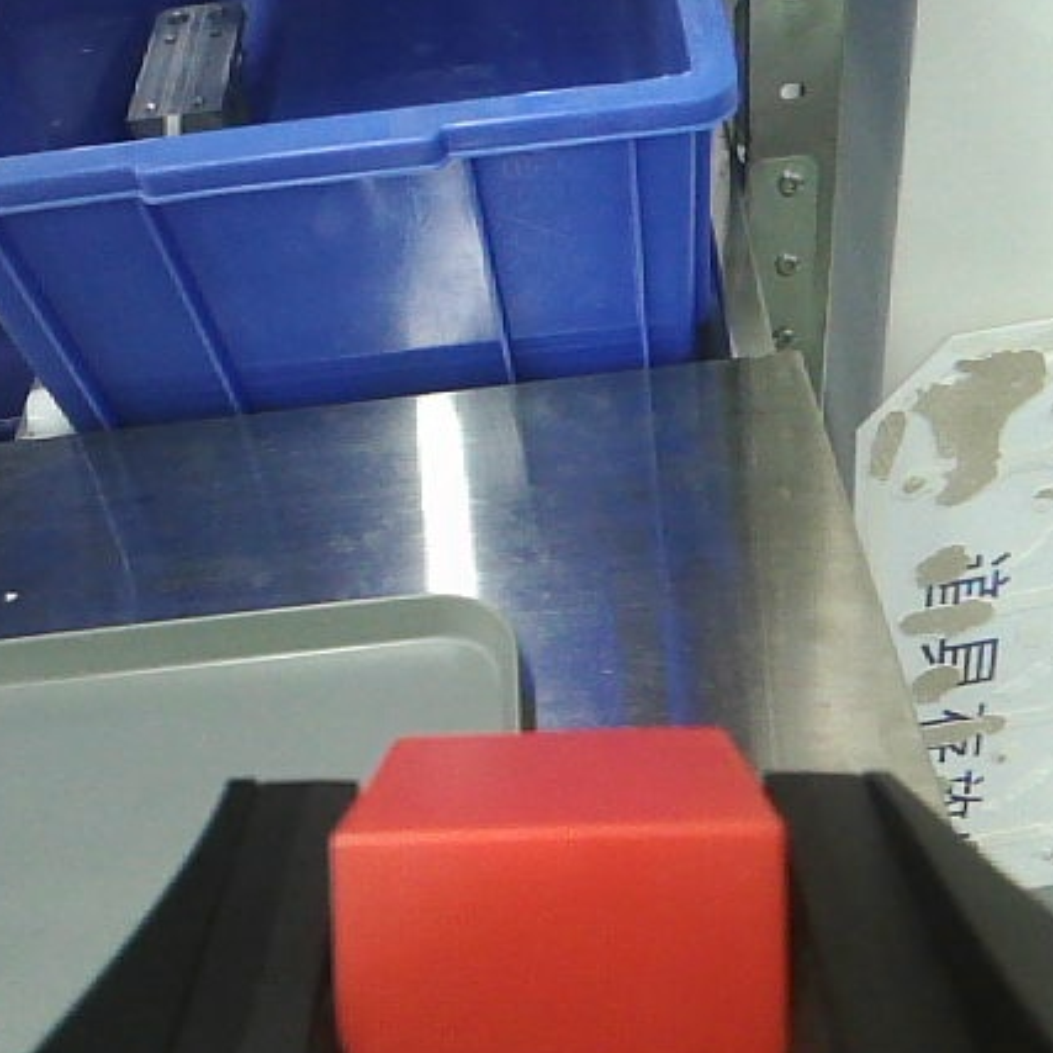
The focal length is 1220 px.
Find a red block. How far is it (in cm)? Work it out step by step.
Pixel: (561, 903)
Edge pixels: (336, 945), (785, 945)
Size in the image = 785 − 336 = 449 px
Physical size ≈ 3.4 cm
Distance = focal length × physical size ÷ size in the image = 1220 × 3.4 ÷ 449 = 9.2 cm
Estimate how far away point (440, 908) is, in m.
0.091
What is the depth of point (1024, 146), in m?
0.713
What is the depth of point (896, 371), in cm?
82.6
